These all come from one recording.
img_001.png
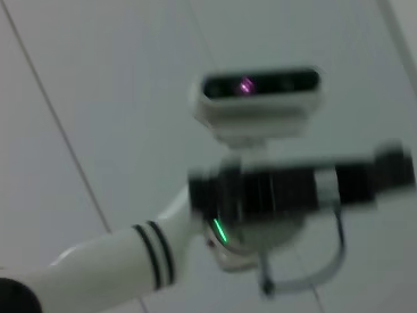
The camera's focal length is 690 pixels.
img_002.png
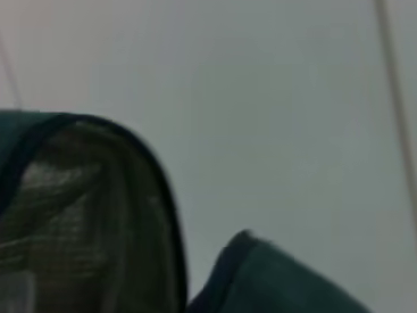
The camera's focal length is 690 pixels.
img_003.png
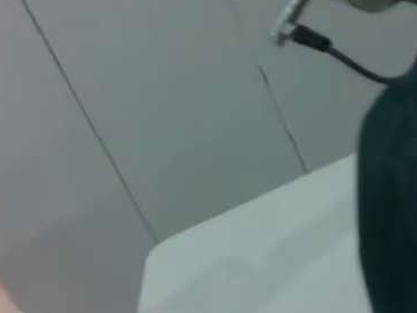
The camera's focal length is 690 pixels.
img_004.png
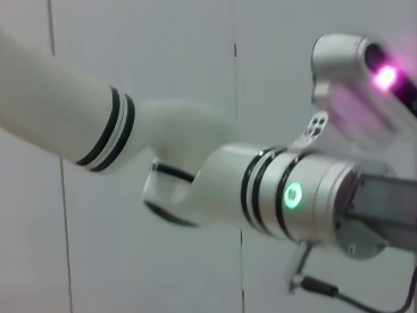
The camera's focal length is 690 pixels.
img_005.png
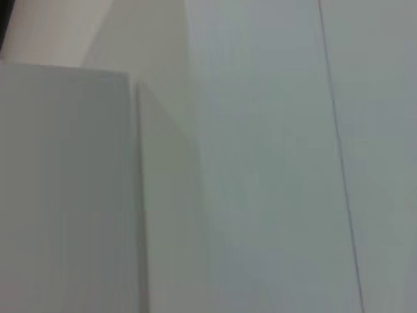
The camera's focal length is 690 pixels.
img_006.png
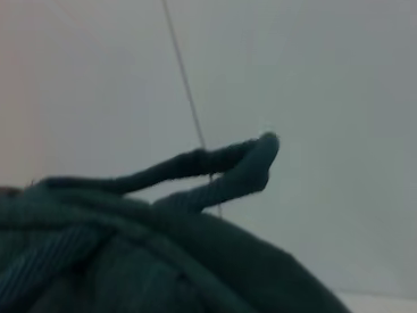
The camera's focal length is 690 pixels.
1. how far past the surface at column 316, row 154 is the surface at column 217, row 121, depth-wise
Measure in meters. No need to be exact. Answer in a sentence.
Along the depth axis, the surface at column 217, row 121 lies beyond the surface at column 316, row 154 by 0.1 metres.
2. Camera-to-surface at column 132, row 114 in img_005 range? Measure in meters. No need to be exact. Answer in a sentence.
By my estimate, the surface at column 132, row 114 in img_005 is 1.5 metres from the camera.
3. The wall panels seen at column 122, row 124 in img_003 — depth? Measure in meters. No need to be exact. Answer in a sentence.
Measured from the camera, the wall panels seen at column 122, row 124 in img_003 is 1.3 metres away.
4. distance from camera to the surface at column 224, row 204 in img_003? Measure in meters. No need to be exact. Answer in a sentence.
The surface at column 224, row 204 in img_003 is at a depth of 1.4 metres.
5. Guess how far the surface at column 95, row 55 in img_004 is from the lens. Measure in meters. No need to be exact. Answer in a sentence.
The surface at column 95, row 55 in img_004 lies at roughly 1.2 metres from the camera.
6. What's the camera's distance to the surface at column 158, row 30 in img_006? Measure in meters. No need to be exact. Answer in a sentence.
The depth at the surface at column 158, row 30 in img_006 is 0.7 metres.
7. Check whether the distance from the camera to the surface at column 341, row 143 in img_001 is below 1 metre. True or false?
False
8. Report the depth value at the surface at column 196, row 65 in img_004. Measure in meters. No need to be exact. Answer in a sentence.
The surface at column 196, row 65 in img_004 is at a depth of 1.2 metres.
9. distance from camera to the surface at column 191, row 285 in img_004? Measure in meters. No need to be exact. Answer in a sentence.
The distance from the camera to the surface at column 191, row 285 in img_004 comes out to 1.4 metres.
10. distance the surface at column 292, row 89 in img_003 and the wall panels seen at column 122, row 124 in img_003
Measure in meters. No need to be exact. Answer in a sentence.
The surface at column 292, row 89 in img_003 and the wall panels seen at column 122, row 124 in img_003 are 0.3 metres apart.
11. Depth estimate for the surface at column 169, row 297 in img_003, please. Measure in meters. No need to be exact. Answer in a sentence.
In camera coordinates, the surface at column 169, row 297 in img_003 has a depth of 0.6 metres.
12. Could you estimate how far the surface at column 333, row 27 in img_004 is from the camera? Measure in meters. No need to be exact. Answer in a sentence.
The surface at column 333, row 27 in img_004 has a depth from the camera of 1.2 metres.
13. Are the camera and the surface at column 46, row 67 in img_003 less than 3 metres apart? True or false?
True
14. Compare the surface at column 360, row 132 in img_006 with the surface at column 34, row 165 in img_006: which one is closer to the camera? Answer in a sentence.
When the surface at column 360, row 132 in img_006 and the surface at column 34, row 165 in img_006 are compared by distance to the camera, the closer is the surface at column 360, row 132 in img_006.
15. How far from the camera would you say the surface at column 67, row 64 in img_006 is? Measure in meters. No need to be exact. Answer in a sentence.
The surface at column 67, row 64 in img_006 sits 0.9 metres from the camera.
